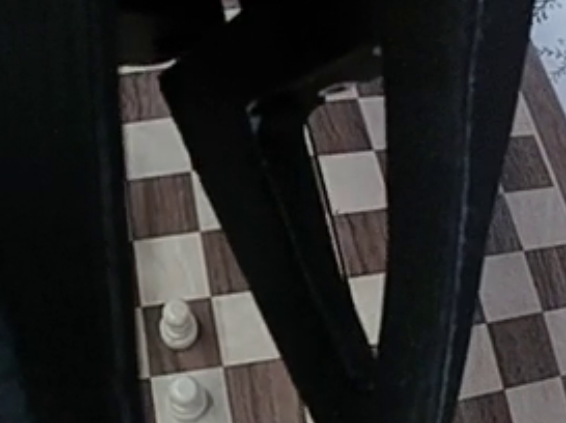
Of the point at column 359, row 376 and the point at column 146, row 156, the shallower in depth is the point at column 359, row 376.
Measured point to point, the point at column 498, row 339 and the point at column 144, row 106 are 20 cm apart.
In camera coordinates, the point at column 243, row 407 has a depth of 27 cm.
